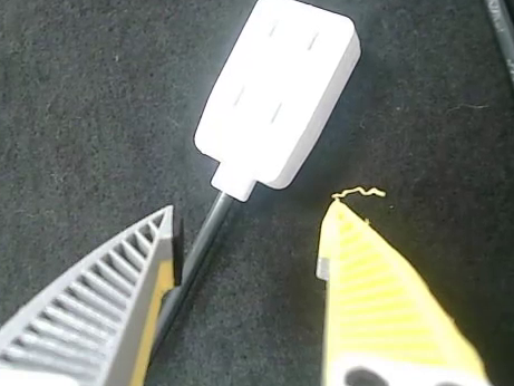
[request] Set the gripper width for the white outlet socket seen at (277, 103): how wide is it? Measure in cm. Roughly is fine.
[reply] My estimate is 3 cm.
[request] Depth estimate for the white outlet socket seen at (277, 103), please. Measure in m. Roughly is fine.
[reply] Its depth is about 0.14 m.
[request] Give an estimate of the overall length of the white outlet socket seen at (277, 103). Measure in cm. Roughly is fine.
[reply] It comes to about 5 cm.
